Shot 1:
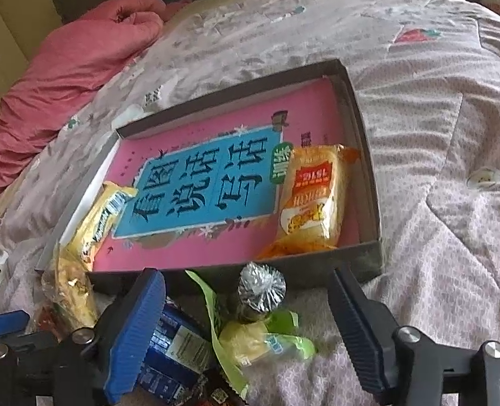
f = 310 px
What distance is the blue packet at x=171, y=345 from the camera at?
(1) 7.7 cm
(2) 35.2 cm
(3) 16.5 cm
(3)

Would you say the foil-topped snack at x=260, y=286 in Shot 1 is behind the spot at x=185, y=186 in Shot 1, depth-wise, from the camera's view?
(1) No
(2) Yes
(1)

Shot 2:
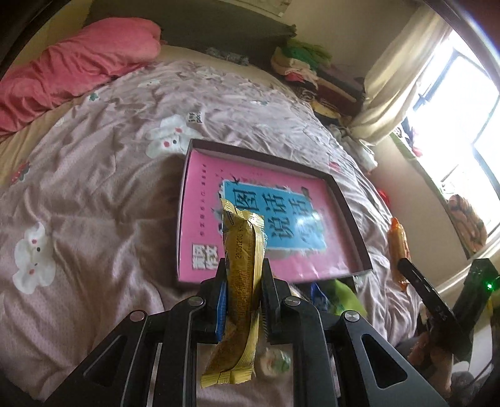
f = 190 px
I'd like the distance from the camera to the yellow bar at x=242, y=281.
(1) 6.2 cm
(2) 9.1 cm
(2)

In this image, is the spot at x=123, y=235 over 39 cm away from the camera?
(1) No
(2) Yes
(1)

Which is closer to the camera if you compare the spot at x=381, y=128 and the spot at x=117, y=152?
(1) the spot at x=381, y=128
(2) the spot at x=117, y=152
(2)

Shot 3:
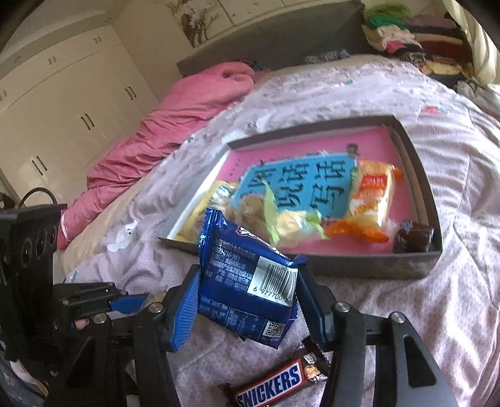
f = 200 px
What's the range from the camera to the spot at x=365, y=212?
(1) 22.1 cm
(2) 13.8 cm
(2)

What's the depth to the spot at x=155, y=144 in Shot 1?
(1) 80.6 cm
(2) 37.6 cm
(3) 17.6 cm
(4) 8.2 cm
(2)

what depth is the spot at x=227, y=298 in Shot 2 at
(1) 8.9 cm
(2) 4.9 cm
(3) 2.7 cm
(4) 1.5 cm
(1)

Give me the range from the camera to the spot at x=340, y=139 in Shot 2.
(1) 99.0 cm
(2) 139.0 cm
(2)

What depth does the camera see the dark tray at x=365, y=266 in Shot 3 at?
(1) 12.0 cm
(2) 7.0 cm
(1)

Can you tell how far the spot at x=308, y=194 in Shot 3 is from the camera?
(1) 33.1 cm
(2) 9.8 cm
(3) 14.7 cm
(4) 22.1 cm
(4)

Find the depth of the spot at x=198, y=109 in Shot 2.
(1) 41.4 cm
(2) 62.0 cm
(1)

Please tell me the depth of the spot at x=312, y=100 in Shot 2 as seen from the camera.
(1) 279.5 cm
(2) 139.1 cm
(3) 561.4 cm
(2)

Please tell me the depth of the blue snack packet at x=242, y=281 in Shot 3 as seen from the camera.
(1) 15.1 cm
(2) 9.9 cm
(2)

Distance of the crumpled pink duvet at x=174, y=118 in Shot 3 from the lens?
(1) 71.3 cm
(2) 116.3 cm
(1)

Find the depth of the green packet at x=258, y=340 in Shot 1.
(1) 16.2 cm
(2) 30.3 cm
(1)

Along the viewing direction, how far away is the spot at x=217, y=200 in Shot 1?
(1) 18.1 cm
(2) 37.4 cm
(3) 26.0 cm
(3)

